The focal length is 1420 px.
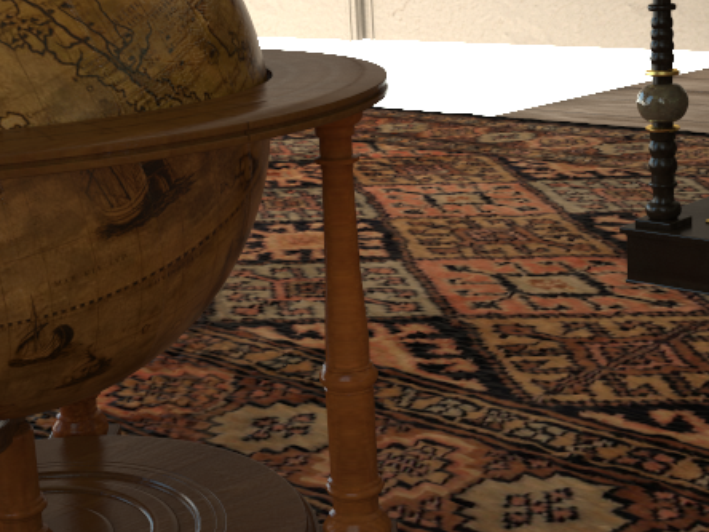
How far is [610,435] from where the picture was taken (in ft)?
10.6

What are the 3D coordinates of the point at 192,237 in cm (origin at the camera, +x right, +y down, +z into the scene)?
(-23, -4, 197)

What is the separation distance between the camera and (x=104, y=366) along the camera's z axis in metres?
2.03

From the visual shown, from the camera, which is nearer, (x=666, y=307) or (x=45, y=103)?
(x=45, y=103)

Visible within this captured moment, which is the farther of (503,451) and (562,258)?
(562,258)

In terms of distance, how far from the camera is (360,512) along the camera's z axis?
231 cm

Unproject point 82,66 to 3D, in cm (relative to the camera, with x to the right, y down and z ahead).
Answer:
(-35, -25, 180)

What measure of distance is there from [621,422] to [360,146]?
414cm

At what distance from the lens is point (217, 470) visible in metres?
2.60

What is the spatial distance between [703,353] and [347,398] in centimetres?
176

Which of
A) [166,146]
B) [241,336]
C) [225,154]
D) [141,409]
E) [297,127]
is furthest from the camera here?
[241,336]

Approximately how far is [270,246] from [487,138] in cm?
239

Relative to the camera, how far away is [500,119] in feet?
25.9

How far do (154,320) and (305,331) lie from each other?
2.14 metres

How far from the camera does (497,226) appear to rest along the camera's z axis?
5334 mm

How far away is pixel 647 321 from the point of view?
4063 millimetres

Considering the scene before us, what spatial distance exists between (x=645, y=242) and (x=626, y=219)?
0.93 m

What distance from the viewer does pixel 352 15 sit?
43.6 ft

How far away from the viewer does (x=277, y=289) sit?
4621 millimetres

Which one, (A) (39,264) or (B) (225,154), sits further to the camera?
(B) (225,154)

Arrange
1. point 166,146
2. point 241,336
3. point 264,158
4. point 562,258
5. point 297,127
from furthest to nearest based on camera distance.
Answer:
point 562,258 > point 241,336 > point 264,158 > point 297,127 > point 166,146

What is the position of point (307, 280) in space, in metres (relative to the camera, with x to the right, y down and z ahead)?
(-0.16, 0.05, 4.72)

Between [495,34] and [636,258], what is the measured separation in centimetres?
807
